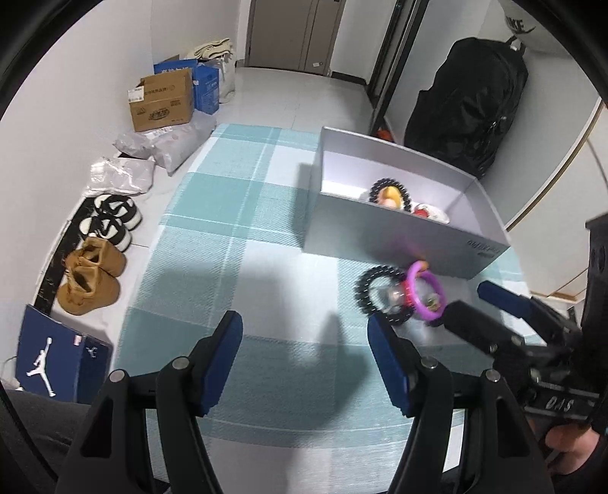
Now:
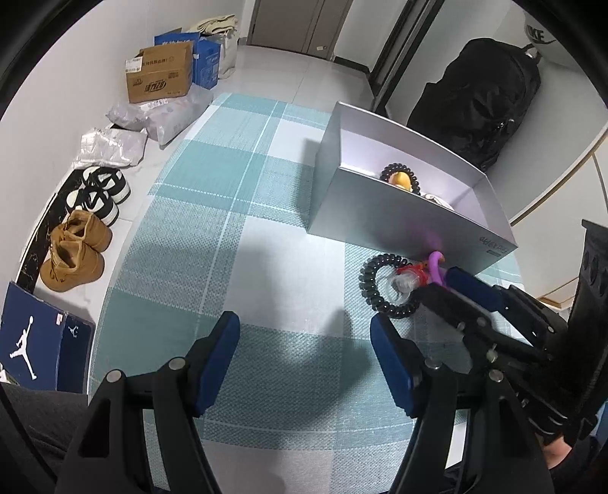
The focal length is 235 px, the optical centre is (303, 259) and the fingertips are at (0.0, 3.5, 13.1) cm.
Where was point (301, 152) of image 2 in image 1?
[295, 177]
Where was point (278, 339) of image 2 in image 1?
[278, 348]
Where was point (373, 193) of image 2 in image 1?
[356, 213]
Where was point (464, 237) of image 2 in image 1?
[453, 243]
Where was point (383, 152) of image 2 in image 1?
[371, 169]
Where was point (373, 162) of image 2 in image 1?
[362, 180]
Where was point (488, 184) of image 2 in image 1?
[479, 187]
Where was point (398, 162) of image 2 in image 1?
[387, 176]
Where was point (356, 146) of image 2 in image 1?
[343, 167]
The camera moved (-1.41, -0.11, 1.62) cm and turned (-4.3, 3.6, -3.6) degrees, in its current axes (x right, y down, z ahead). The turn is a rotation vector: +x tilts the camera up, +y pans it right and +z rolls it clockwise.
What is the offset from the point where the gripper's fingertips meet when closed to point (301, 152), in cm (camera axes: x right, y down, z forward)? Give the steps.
Same point in image 1: (295, 177)
Lens distortion: small
Without the rotation = (295, 177) rotated by (4.3, -3.6, 3.6) degrees = (286, 155)
Shift in x = 286 - 301 = -15 px
Pixels from centre = 286 - 303 = -17 px
Depth = (focal length × move right - pixels from centre × move ahead) / shift = (235 × (-1.41) - (-17) × 1.62) / (-15) = (-331.35 - (-27.54)) / (-15) = -303.81 / (-15) = 20.3 cm
Right of the camera ≈ -0.2 cm
Down from the camera ≈ -9.9 cm
Offset = (right, down, depth) - fingertips = (-0.2, -9.9, 20.3) - (0.0, 3.5, 13.1) = (-0.2, -13.4, 7.2) cm
Between the fingers? no
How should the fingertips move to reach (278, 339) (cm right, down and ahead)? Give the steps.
Same point in image 1: (278, 348)
Lens distortion: small
Without the rotation = (278, 348) rotated by (4.3, -3.6, 3.6) degrees = (259, 327)
Shift in x = 259 - 278 = -19 px
Pixels from centre = 259 - 303 = -44 px
Depth = (focal length × move right - pixels from centre × move ahead) / shift = (235 × (-1.41) - (-44) × 1.62) / (-19) = (-331.35 - (-71.28)) / (-19) = -260.07 / (-19) = 13.7 cm
Right of the camera ≈ -1.5 cm
Down from the camera ≈ 4.9 cm
Offset = (right, down, depth) - fingertips = (-1.5, 4.9, 13.7) - (0.0, 3.5, 13.1) = (-1.5, 1.4, 0.6) cm
Between the fingers? maybe
